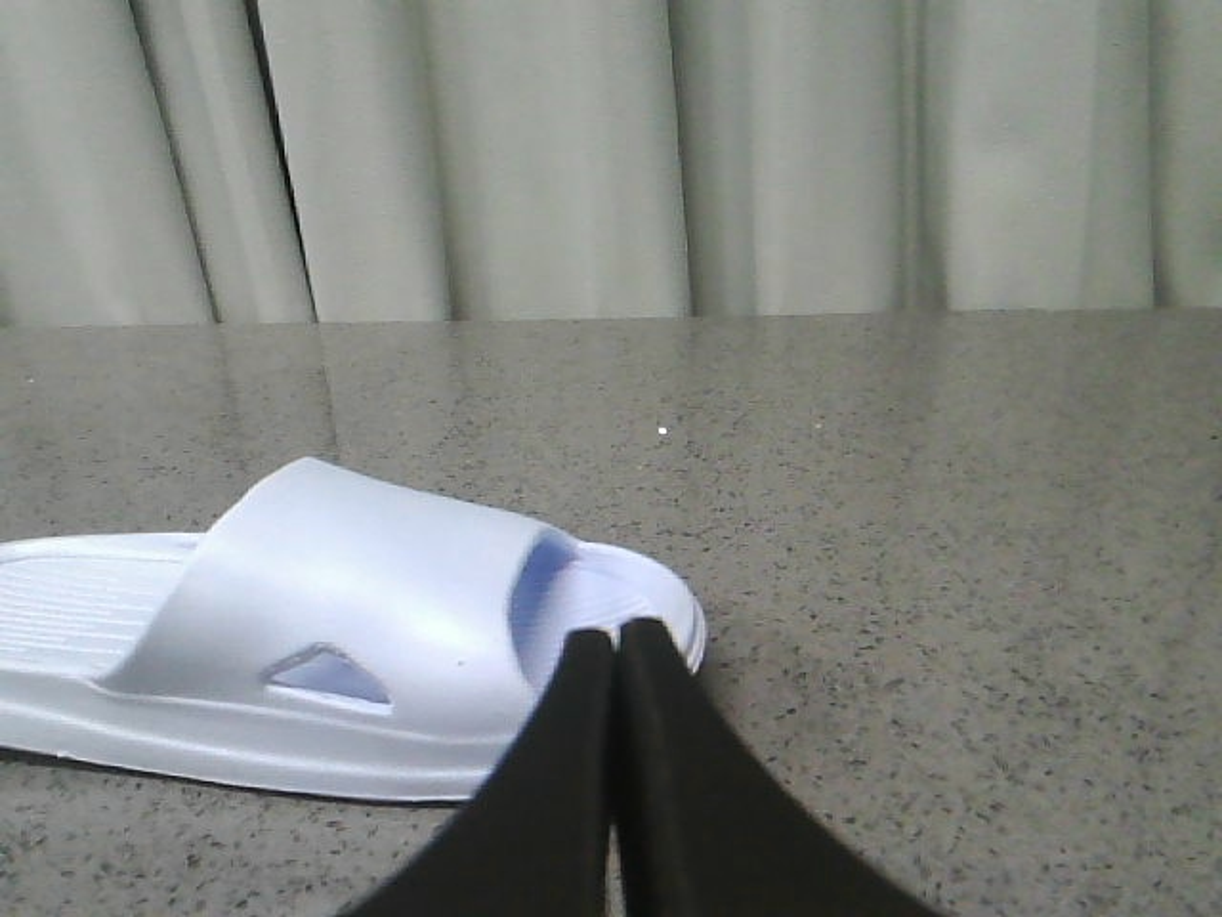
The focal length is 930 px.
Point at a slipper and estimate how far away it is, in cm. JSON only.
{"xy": [354, 640], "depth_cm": 22.2}
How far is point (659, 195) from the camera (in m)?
0.601
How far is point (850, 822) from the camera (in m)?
0.215
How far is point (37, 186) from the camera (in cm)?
65.3
